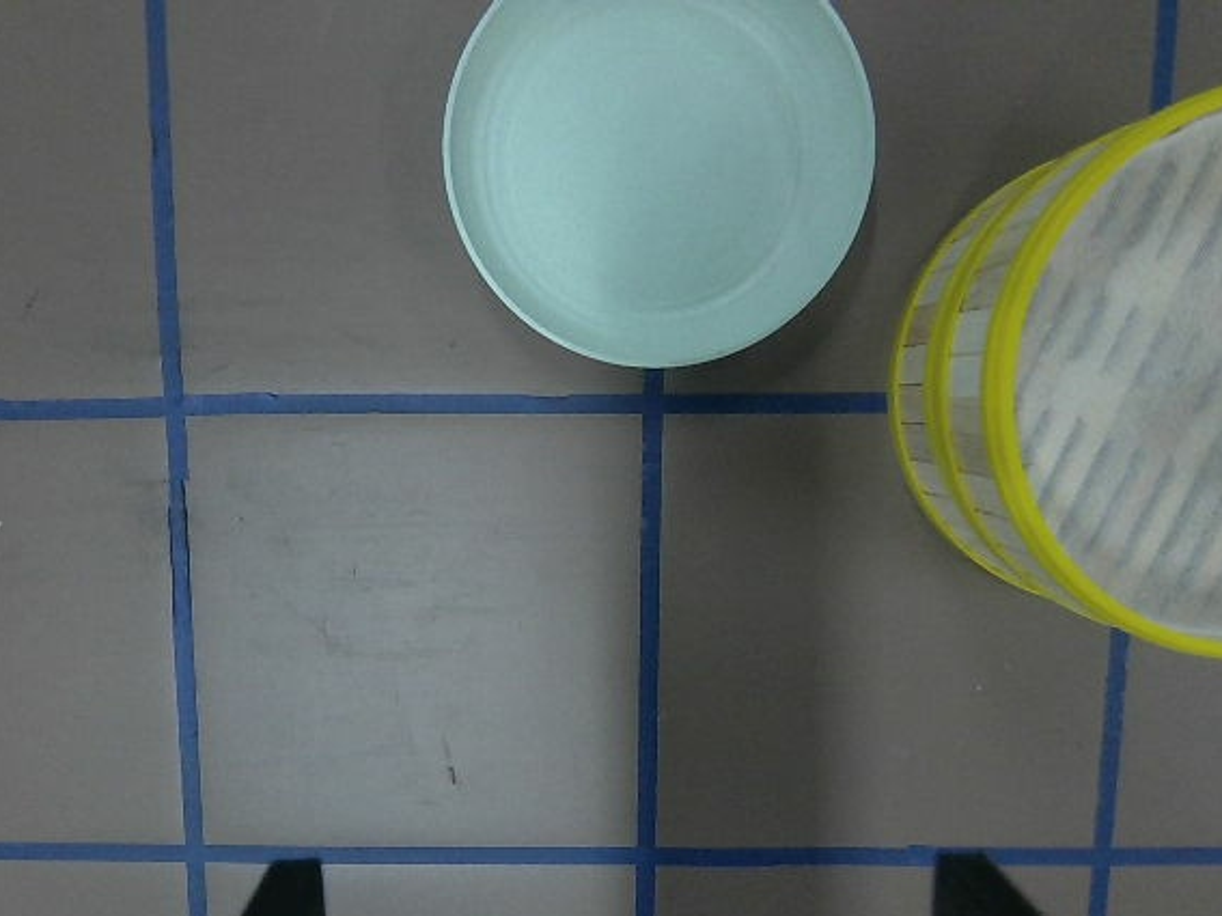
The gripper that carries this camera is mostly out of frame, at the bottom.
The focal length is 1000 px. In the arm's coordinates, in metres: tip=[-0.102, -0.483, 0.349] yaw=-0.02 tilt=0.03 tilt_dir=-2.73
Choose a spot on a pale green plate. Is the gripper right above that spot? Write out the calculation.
Pale green plate: at (660, 160)
Spot straight below the gripper: (586, 552)
Gap right in the image ≈ 0.036 m
Gap up in the image ≈ 0.192 m
Image right, in the arm's axes = (cos(yaw), sin(yaw)) = (cos(-0.02), sin(-0.02)) = (1.000, -0.020)
Image up, in the arm's axes = (-sin(yaw), cos(yaw)) = (0.020, 1.000)
Move = gap right * image right + gap up * image up = 0.036 * (1.000, -0.020) + 0.192 * (0.020, 1.000) = (0.040, 0.191) m
Goal = tip + move = (-0.102, -0.483) + (0.040, 0.191) = (-0.062, -0.292) m
Distance to move = sqrt(0.040^2 + 0.191^2) = 0.195 m
Lined up (within 0.02 m)? 0.195 >= 0.02, so no
